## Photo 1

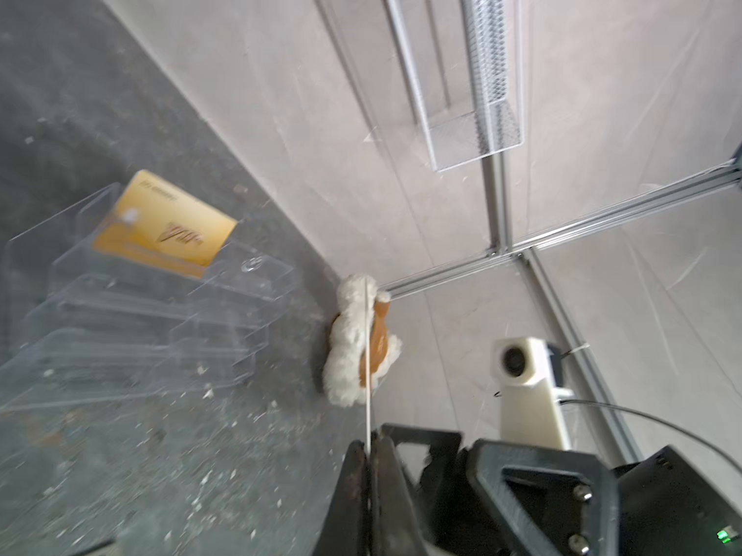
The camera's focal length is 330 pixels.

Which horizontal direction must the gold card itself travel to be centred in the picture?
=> right
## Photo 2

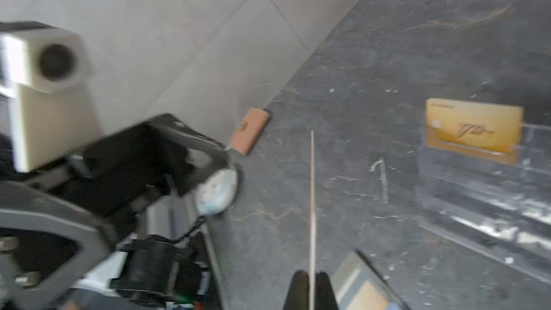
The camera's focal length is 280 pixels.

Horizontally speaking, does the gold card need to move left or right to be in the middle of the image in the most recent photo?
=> left
